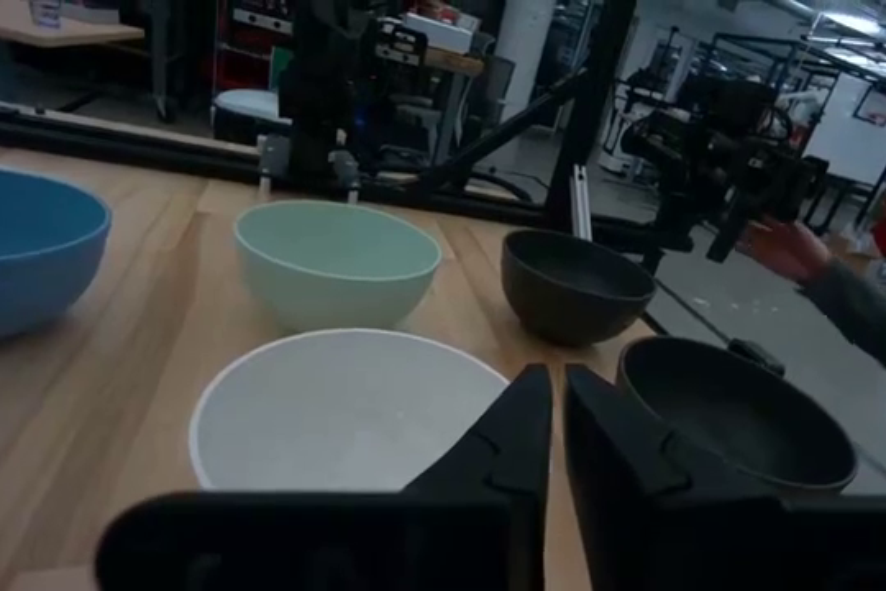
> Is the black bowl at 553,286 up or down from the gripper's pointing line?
It's down.
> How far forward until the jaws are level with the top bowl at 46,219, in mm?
Around 269mm to go.
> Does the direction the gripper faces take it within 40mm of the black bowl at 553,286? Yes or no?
No
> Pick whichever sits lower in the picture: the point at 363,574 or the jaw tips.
The point at 363,574 is lower in the picture.
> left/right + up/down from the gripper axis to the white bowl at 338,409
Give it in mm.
Go 108mm left and 100mm down.
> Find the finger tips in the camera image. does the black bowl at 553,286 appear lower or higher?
In the camera image, the black bowl at 553,286 appears higher than the finger tips.
